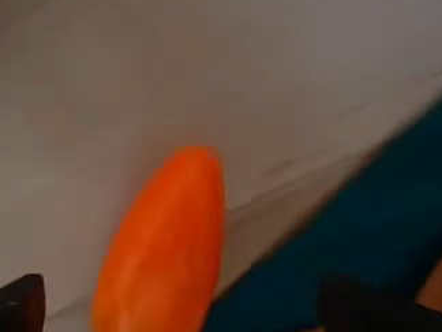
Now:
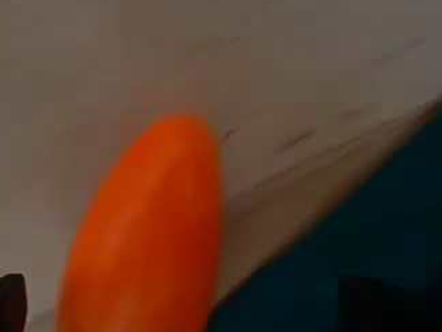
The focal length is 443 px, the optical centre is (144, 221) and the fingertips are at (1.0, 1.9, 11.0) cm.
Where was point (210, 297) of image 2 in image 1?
[213, 287]
